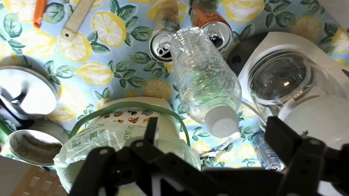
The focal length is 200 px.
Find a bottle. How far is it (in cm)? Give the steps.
Location: (204, 74)
Edges: (178, 88), (236, 76)
Size in the image = √((236 - 178)² + (88 - 76)²) = 59 px
True size ≈ 6.2 cm
Distance from the camera = focal length × true size / size in the image = 200 × 6.2 / 59 = 21.0 cm
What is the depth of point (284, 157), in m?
0.133
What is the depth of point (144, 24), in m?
0.449
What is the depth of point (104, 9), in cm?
42.7
